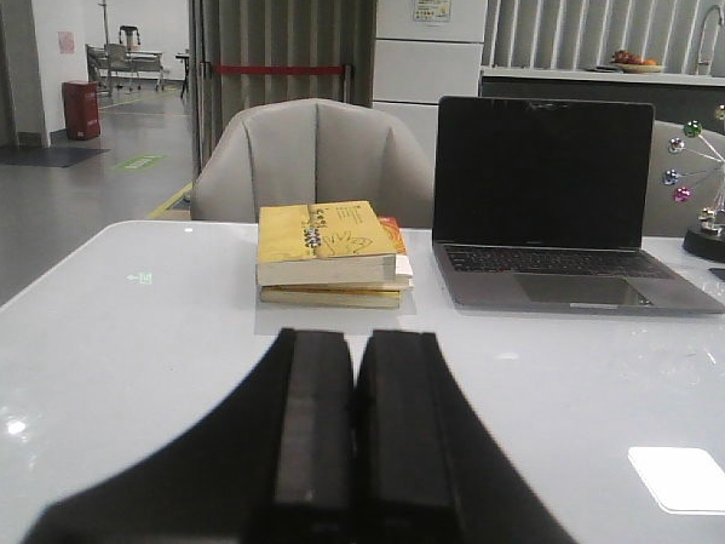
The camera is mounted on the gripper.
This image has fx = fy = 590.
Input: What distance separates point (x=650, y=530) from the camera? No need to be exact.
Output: 37cm
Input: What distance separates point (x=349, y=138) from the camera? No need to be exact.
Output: 118cm
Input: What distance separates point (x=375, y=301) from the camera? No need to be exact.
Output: 65cm
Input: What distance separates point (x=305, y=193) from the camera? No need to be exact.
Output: 120cm
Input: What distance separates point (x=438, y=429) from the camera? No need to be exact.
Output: 9cm
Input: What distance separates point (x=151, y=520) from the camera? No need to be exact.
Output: 6cm
